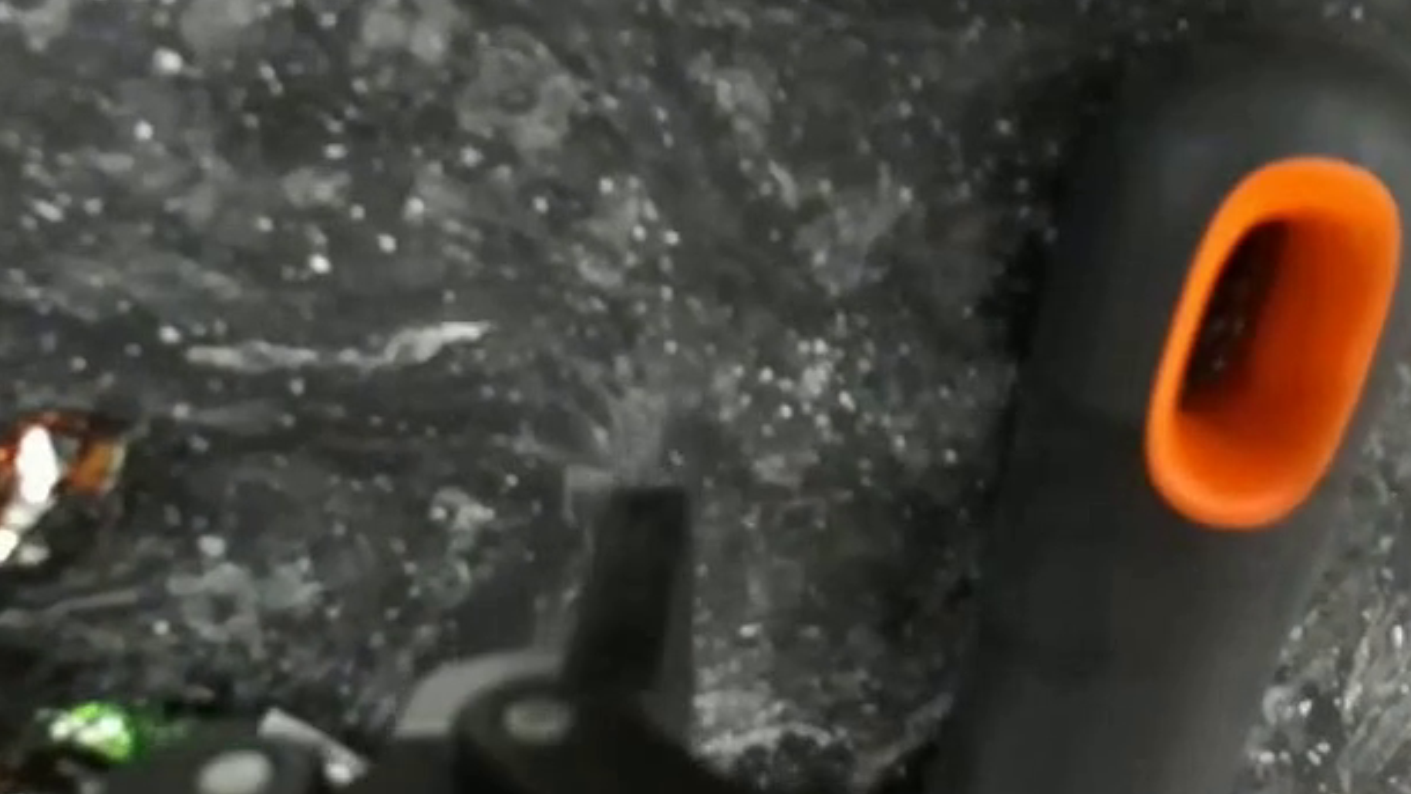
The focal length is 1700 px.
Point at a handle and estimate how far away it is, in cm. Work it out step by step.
Location: (1116, 612)
Edges: (1011, 421), (1324, 540)
Size in pixels = sqrt((1324 - 1011)**2 + (540 - 421)**2) = 335 px
Actual size ~ 3.2 cm
Distance from the camera = focal length * actual size / size in pixels = 1700 * 3.2 / 335 = 16.2 cm
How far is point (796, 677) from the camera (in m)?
0.195
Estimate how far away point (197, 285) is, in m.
0.163
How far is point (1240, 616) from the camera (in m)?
0.161
